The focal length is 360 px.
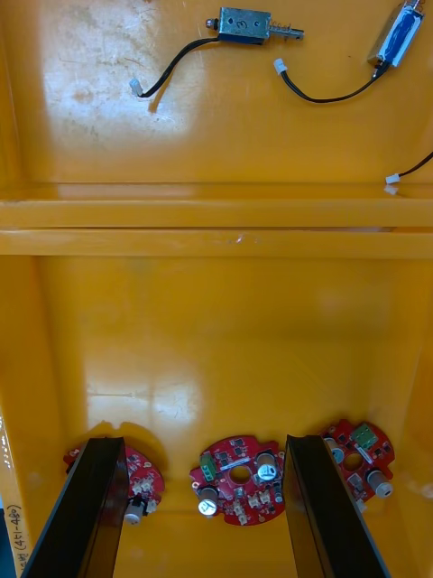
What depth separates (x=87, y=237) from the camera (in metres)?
0.193

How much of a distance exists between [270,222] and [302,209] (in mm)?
18

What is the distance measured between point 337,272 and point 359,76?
0.130 metres

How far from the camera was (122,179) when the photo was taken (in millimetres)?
245

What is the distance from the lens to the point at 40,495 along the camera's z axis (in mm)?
284

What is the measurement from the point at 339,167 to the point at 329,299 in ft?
0.314

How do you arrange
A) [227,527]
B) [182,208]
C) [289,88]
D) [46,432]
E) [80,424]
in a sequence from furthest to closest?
[227,527] → [80,424] → [46,432] → [289,88] → [182,208]

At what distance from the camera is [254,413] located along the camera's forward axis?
30.3 cm

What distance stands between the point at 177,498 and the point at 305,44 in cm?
38.3

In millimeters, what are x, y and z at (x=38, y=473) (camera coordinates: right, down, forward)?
(-136, 155, 281)

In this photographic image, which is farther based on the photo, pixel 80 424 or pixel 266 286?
pixel 80 424

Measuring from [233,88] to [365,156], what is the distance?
0.100m

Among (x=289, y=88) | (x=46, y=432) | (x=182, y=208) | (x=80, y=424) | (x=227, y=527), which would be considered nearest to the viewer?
(x=182, y=208)

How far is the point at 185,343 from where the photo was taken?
0.924ft

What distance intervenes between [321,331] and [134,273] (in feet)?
0.497

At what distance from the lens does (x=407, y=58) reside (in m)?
0.220

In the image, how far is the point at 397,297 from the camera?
26.9 centimetres

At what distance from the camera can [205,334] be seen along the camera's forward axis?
27.9 centimetres

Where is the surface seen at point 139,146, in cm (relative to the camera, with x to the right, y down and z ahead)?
(-4.6, -9.0, 23.8)

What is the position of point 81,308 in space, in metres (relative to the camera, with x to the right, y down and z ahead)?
(-0.097, 0.022, 0.273)

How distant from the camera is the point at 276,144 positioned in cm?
23.7

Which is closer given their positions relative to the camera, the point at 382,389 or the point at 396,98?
the point at 396,98

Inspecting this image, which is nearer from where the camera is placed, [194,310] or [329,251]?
[329,251]
